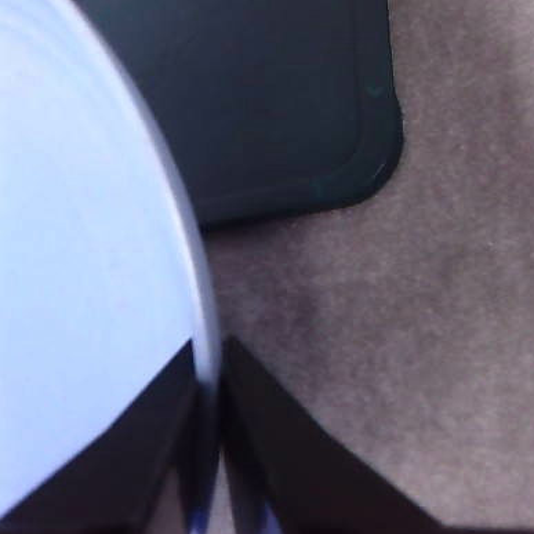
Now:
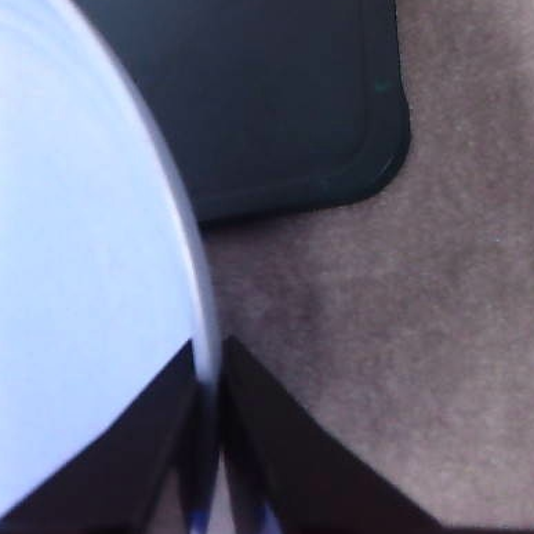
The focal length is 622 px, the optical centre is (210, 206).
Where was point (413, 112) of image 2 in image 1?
[406, 116]
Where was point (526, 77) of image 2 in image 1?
[517, 82]
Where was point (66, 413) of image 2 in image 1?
[60, 418]
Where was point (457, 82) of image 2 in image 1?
[449, 86]
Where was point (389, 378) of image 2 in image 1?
[383, 381]
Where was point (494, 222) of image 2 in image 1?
[486, 226]
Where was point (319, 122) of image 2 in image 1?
[313, 126]
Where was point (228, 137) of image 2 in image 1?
[222, 141]
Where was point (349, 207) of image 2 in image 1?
[343, 211]
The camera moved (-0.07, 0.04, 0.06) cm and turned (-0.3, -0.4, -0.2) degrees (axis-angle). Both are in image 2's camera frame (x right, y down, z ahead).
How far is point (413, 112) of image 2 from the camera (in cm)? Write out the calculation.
In image 1: (406, 116)
Lens distortion: small
With the camera's turn undone = (406, 116) rotated by (0.3, 0.4, 0.2) degrees = (411, 113)
Parallax in x = 411 − 413 = -2 px, too small to triangulate
Depth by eye ≈ 22.4 cm
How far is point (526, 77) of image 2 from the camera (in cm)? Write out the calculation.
In image 1: (517, 82)
Lens distortion: small
With the camera's turn undone = (517, 82) rotated by (0.3, 0.4, 0.2) degrees = (523, 79)
Parallax in x = 523 − 526 = -3 px, too small to triangulate
Depth by eye ≈ 20.5 cm
